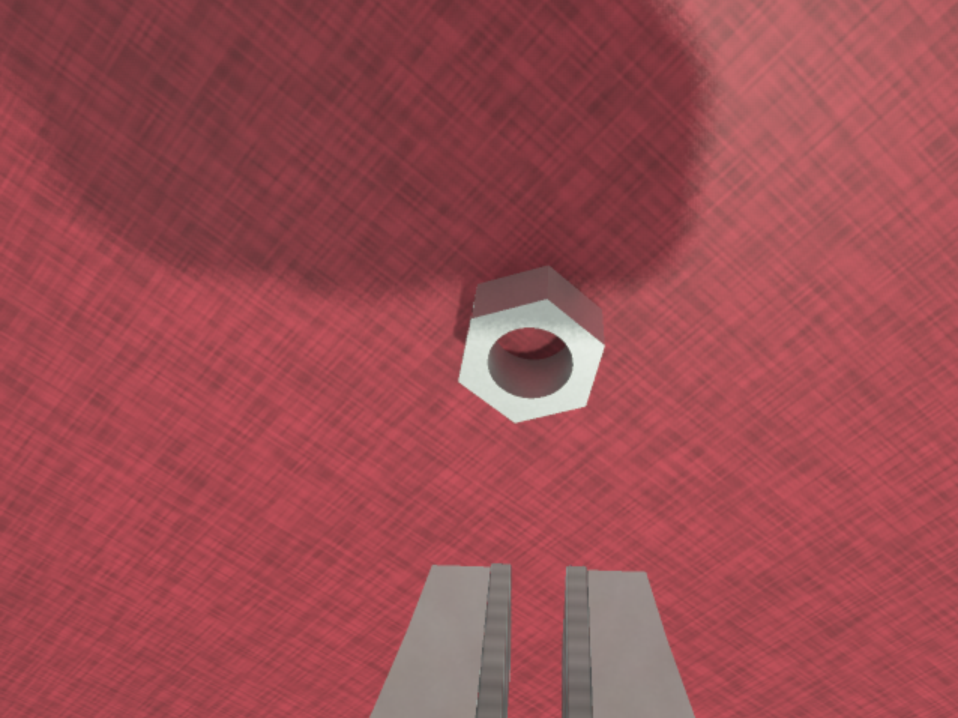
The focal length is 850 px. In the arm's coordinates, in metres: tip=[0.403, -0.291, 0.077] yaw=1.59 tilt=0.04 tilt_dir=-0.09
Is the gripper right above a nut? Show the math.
Nut: at (535, 377)
Spot straight below the gripper: (547, 327)
Offset right in the picture ~ -0.002 m
Offset up in the picture ~ -0.016 m
Picture right, in the arm's axes = (cos(yaw), sin(yaw)) = (cos(1.59), sin(1.59)) = (-0.019, 1.000)
Picture up, in the arm's axes = (-sin(yaw), cos(yaw)) = (-1.000, -0.019)
Move = offset right * picture right + offset up * picture up = -0.002 * (-0.019, 1.000) + (-0.016) * (-1.000, -0.019) = (0.016, -0.002) m
New position = tip + move = (0.403, -0.291) + (0.016, -0.002) = (0.419, -0.293) m
Length of the move = sqrt(0.016**2 + (-0.002)**2) = 0.016 m
Lined up (within 0.02 m)? 0.016 < 0.02, so yes
